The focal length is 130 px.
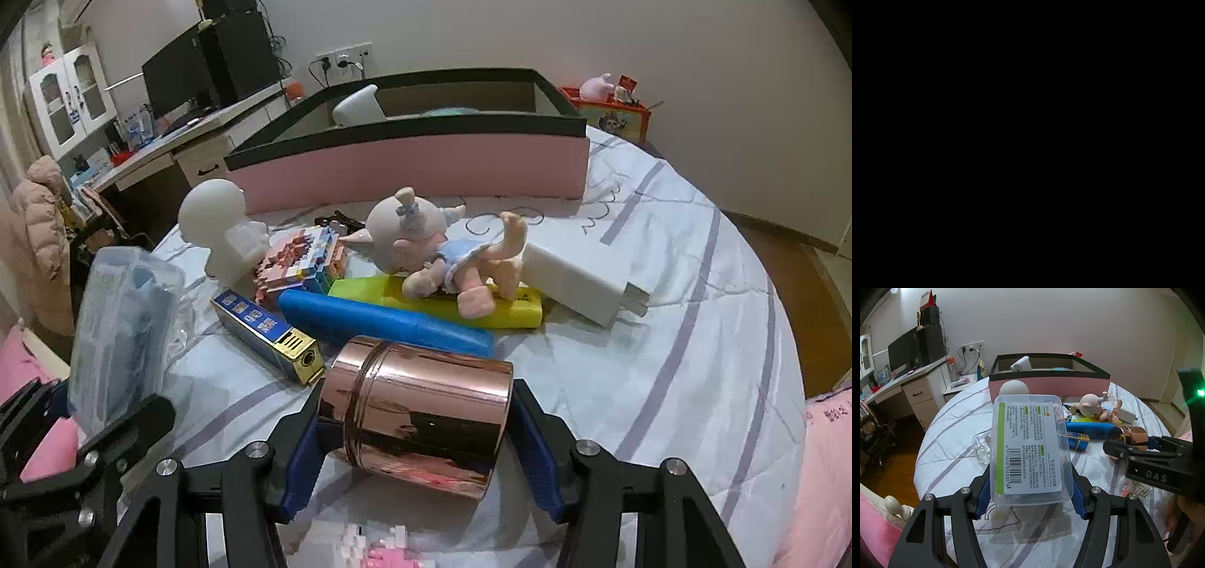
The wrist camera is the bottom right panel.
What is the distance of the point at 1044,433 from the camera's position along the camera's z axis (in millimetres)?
97

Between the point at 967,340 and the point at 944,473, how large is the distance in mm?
1391

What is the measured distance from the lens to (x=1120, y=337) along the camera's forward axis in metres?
1.098

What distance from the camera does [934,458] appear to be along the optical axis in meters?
0.151

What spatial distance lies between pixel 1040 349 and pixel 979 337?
0.640m

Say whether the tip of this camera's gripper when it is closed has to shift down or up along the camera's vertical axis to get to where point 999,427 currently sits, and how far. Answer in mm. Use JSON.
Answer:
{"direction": "up", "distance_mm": 37}

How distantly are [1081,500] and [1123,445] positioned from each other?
0.096 m

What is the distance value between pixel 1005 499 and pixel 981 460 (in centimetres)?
9.0

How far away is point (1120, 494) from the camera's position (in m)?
0.112

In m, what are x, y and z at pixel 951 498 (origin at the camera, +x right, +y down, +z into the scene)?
(-0.047, 0.042, 0.062)

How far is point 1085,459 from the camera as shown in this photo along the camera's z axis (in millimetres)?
156

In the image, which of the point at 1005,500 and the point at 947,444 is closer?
the point at 1005,500

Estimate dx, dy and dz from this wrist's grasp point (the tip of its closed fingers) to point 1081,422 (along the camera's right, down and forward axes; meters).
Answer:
(0.076, -0.045, 0.052)

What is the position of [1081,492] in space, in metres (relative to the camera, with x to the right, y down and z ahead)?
(0.033, 0.040, 0.073)

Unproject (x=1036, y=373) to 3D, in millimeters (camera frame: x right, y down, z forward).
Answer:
(13, -109, 239)

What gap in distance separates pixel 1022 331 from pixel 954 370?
781mm

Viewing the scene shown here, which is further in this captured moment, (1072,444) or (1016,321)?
(1016,321)

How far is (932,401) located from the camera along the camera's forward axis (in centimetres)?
83.9

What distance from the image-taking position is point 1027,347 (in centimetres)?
117.7

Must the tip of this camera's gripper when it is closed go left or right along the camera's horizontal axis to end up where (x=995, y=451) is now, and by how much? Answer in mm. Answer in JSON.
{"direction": "left", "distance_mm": 23}

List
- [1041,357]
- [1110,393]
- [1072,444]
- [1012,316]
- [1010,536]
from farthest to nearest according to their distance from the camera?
[1012,316] → [1041,357] → [1110,393] → [1072,444] → [1010,536]

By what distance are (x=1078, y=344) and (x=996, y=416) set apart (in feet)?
5.119

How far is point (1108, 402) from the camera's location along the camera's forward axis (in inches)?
10.54

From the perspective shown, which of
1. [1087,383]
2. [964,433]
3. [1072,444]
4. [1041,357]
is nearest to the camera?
[1072,444]

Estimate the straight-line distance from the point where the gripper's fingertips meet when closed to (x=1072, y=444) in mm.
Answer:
70

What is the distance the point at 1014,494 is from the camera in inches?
3.11
